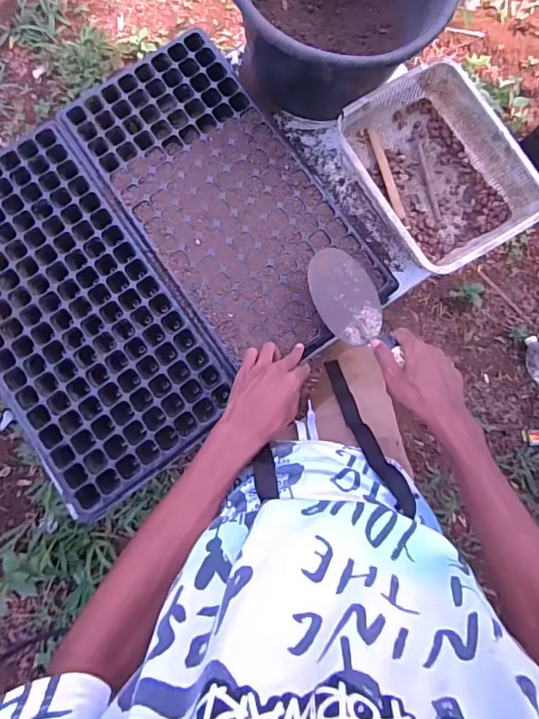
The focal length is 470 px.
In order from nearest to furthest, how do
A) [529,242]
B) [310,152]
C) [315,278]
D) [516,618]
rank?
[516,618] → [315,278] → [310,152] → [529,242]

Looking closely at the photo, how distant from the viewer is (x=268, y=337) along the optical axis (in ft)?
2.267

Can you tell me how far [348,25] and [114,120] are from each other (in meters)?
0.409

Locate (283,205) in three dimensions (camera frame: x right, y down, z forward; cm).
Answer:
(2.0, -24.0, 68.7)

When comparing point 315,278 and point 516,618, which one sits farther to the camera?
point 315,278

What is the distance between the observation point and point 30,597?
1437 millimetres

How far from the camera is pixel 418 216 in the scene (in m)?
0.726

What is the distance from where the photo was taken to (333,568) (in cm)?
39.0

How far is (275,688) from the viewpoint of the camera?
0.285 meters

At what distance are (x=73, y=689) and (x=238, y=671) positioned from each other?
15.5 centimetres

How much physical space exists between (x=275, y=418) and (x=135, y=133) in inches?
19.01

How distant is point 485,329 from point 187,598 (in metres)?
1.309

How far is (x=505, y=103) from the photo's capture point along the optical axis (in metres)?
1.311

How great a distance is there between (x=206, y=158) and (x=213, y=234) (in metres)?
0.121

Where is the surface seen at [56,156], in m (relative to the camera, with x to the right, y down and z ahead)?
(-0.330, -0.318, 0.675)

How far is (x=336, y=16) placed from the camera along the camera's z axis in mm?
684

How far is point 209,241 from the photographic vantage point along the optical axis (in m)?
0.684

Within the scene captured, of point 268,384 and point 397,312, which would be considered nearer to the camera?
point 268,384

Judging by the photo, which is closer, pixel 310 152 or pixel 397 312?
pixel 310 152

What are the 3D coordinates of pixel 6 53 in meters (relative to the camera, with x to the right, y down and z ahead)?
(-0.851, -0.993, 1.343)

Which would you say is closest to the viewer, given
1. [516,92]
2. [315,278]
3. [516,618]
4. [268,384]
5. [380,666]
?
[380,666]

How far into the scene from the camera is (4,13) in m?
1.352

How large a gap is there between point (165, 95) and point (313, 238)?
330 mm
